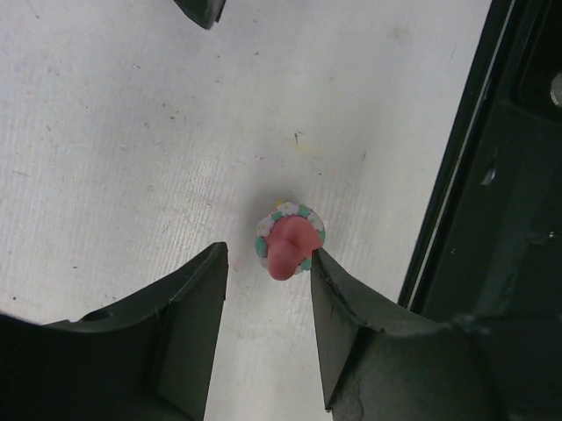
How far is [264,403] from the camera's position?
0.845ft

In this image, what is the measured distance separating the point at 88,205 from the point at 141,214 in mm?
37

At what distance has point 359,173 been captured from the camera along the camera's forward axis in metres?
0.245

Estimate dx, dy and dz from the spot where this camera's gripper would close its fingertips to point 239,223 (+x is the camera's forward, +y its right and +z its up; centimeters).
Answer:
(9.4, -2.3, 1.1)

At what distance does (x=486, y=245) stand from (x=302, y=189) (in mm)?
145

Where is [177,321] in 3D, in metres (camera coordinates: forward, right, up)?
(0.083, -0.024, -0.026)

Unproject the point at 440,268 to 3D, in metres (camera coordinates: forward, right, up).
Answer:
(0.255, 0.120, -0.040)

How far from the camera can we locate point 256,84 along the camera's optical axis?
0.235m

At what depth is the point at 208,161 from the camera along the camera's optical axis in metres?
0.238

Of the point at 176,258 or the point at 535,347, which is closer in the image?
the point at 535,347

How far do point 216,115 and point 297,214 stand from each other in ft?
0.312

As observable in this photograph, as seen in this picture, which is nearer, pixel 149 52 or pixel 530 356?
pixel 530 356

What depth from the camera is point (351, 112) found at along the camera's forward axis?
0.789ft

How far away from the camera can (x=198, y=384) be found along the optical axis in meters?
0.102

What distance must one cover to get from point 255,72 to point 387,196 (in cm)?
12.6

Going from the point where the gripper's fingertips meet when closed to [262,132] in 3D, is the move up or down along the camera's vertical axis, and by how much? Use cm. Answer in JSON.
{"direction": "up", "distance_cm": 7.4}

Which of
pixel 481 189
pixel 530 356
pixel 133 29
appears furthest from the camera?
pixel 481 189

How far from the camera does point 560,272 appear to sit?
0.261 m

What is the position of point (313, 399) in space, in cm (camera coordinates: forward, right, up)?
(26.0, 2.6, -14.0)

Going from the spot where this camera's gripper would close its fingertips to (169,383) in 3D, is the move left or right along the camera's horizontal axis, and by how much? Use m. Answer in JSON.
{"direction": "left", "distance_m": 0.020}

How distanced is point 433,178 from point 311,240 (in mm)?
122

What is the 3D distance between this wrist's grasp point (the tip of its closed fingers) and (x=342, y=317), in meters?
0.074

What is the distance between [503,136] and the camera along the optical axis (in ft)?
0.816

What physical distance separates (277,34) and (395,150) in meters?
0.114

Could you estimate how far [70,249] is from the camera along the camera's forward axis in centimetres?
23.8

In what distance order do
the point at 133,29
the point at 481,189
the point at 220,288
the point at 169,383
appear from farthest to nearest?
the point at 481,189 > the point at 133,29 > the point at 220,288 > the point at 169,383
